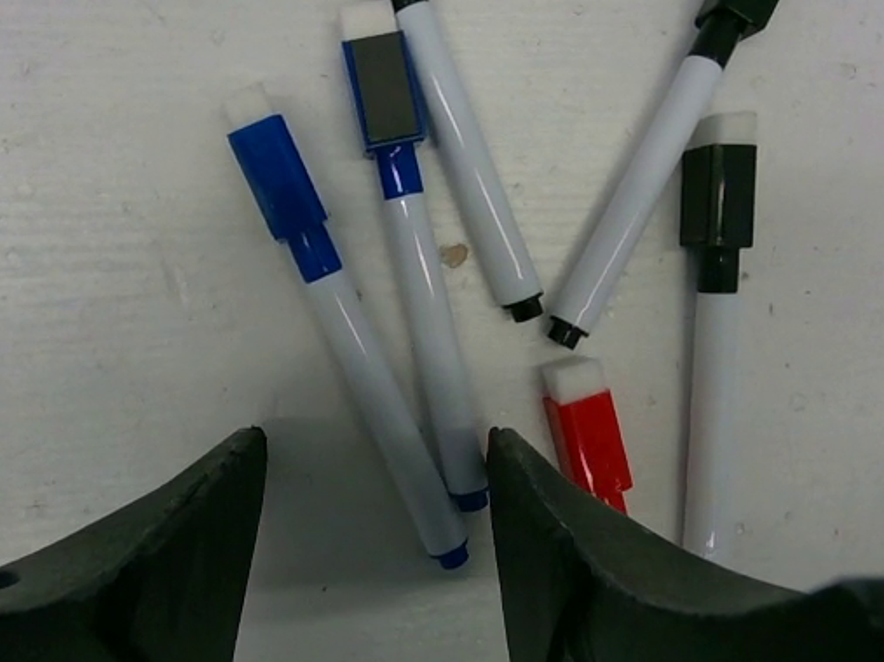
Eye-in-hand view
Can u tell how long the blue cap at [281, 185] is 0.033 m
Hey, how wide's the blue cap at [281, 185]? 0.012 m
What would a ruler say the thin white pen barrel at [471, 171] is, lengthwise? 0.066 m
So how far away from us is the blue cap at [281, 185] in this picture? 0.136 m
